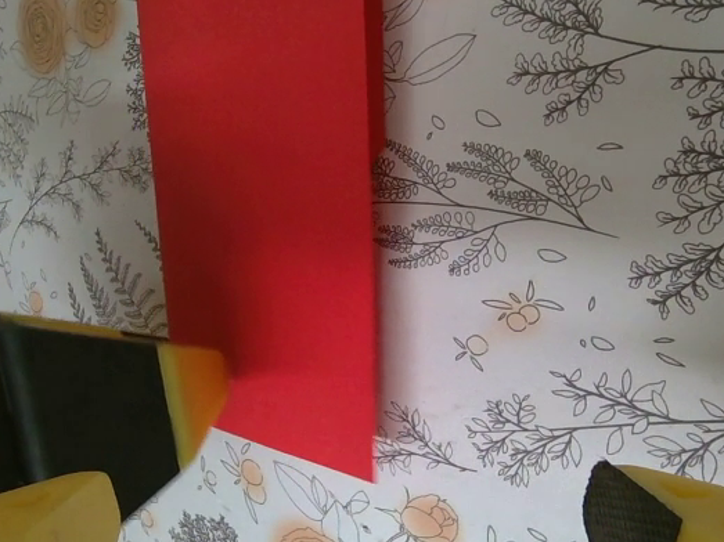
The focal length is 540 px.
Does the end effector need a leftward or rightward shift to align with the red paper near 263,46?
a. right
b. left
b.
Homework: given the wrist camera view, must the robot's hand move up or down to point directly at the red paper?
a. down
b. up
b.
For this image, determine the depth of the red paper.
a. 685 mm
b. 158 mm
c. 329 mm
d. 1426 mm
b.
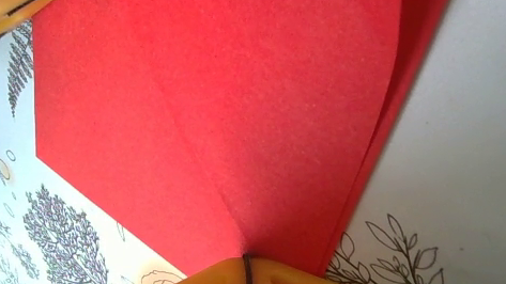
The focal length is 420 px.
Homework: given the wrist camera view, must the robot's hand move up or down to point directly at the red paper near 215,72?
a. up
b. down
a.
For this image, determine the depth of the red paper near 215,72.
a. 140 mm
b. 80 mm
b.
